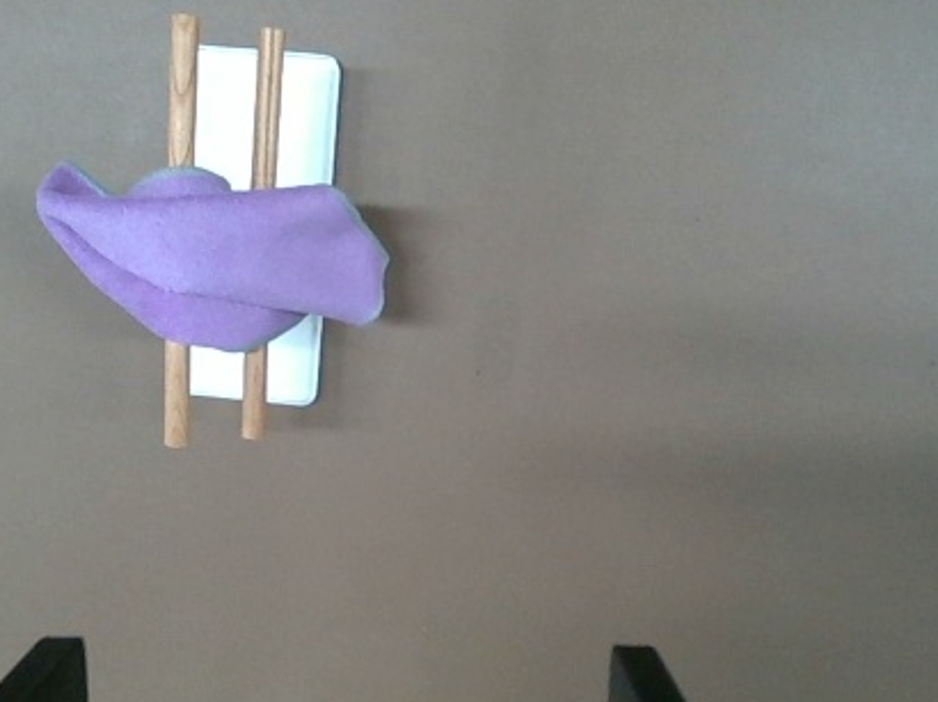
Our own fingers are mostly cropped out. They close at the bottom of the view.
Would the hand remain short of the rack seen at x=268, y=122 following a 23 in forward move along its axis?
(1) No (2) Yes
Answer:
1
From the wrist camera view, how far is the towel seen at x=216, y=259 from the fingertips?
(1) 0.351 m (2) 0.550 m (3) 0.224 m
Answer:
1
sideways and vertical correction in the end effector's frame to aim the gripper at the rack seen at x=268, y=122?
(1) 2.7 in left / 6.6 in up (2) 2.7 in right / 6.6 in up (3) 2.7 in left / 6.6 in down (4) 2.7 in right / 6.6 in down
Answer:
1
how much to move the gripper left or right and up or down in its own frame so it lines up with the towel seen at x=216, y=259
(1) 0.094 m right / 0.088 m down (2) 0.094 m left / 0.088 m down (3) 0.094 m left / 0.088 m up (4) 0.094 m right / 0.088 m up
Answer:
3
